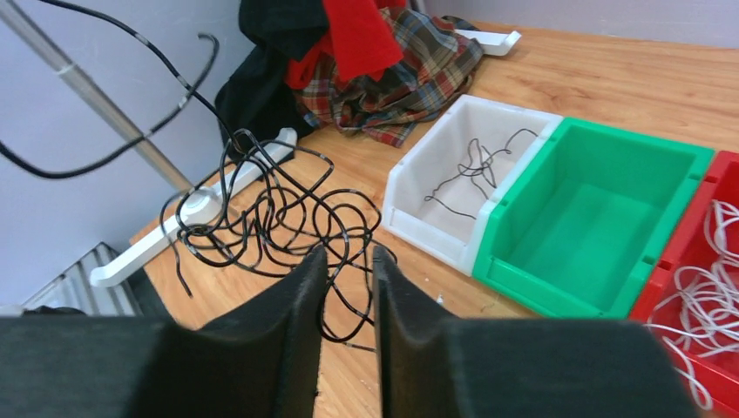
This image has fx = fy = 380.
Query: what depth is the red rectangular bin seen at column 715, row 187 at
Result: 281 millimeters
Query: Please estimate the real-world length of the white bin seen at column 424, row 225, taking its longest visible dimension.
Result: 184 millimeters
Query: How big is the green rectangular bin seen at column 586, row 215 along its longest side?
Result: 182 millimeters
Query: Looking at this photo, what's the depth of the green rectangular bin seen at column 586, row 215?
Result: 383 millimeters
